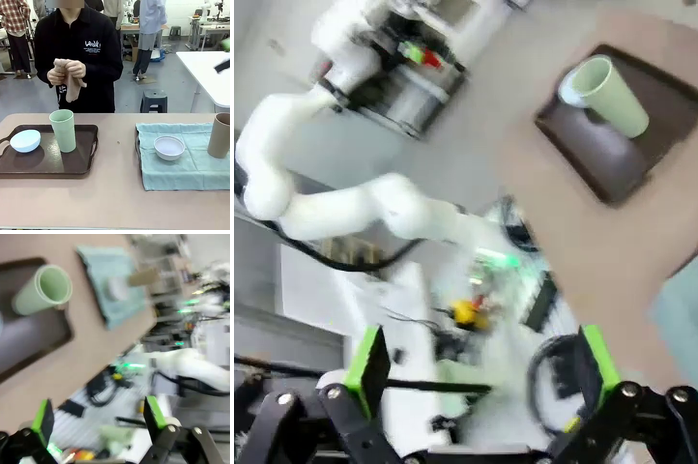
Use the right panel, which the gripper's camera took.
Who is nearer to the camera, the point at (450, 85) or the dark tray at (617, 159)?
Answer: dark tray at (617, 159)
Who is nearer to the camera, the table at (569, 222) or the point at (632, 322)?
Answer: point at (632, 322)
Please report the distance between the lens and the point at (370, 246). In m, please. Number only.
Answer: 3.601
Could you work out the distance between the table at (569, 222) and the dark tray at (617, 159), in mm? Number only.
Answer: 159
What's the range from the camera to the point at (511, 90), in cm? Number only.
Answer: 280.4
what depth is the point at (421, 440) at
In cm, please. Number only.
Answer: 89.9
